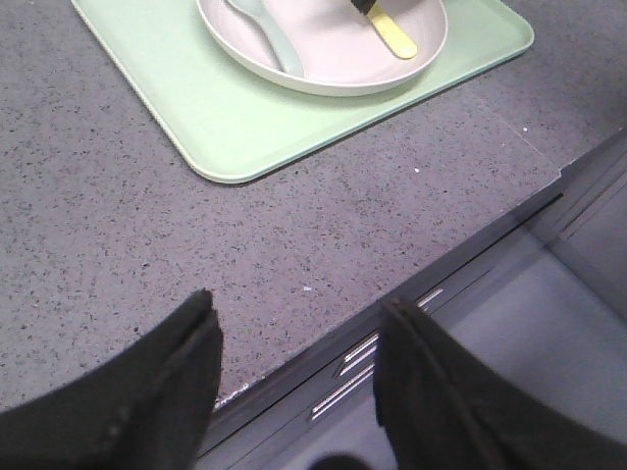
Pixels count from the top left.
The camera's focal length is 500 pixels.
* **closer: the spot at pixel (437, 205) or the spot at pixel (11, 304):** spot at pixel (11, 304)
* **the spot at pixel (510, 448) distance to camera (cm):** 6.8
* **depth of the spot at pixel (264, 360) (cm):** 29.3
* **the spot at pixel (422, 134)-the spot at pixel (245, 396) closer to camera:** spot at pixel (245, 396)
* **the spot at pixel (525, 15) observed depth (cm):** 51.8
